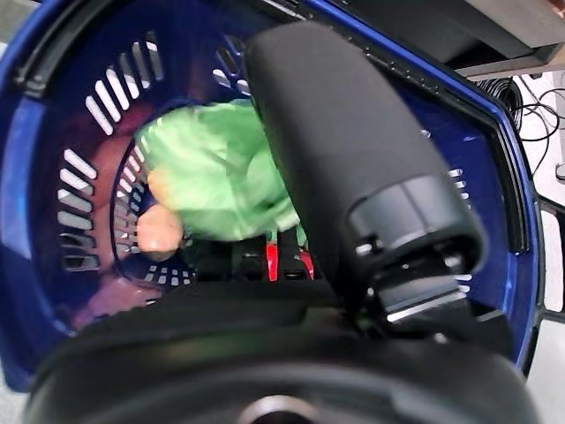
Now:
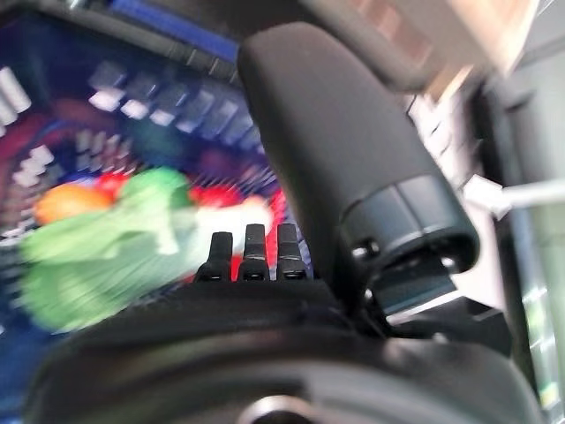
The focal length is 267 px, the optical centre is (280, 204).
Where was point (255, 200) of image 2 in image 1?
hidden
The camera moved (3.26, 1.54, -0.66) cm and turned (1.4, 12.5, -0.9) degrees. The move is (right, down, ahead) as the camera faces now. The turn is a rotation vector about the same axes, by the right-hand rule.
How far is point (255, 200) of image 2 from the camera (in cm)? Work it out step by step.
Same point in image 1: hidden, so can't triangulate
Depth ≈ 47.6 cm
